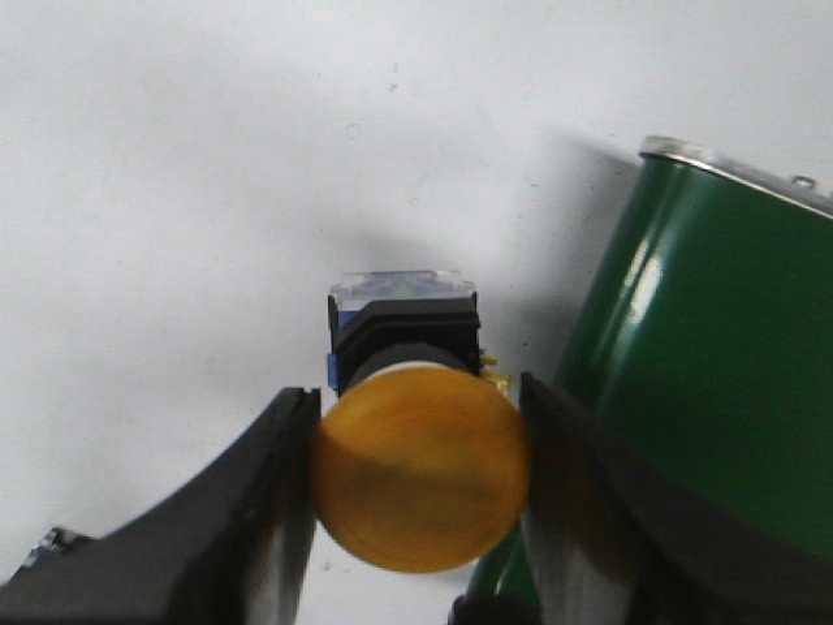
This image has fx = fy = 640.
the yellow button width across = 4 cm
